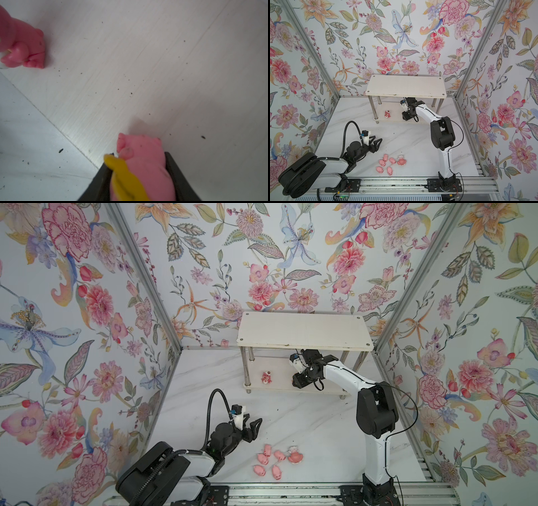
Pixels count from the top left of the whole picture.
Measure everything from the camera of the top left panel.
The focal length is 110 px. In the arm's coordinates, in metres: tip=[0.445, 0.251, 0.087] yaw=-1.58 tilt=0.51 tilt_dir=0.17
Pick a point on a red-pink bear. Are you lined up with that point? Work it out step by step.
Red-pink bear: pixel (15, 50)
Where the gripper would land: (137, 154)
Error right in the picture ≈ -0.093 m
Error up in the picture ≈ 0.083 m
Picture right, in the arm's axes = (cos(yaw), sin(yaw)) = (cos(-1.58), sin(-1.58)) = (-0.009, -1.000)
Picture up, in the arm's axes = (-sin(yaw), cos(yaw)) = (1.000, -0.009)
Move = error right × picture right + error up × picture up = -0.093 × (-0.009, -1.000) + 0.083 × (1.000, -0.009) = (0.084, 0.092) m
Target = tip + move = (0.445, 0.251) + (0.084, 0.092) = (0.529, 0.343) m
Length of the move = √(0.084² + 0.092²) = 0.125 m
Lined up (within 0.02 m)? 0.125 ≥ 0.02, so no
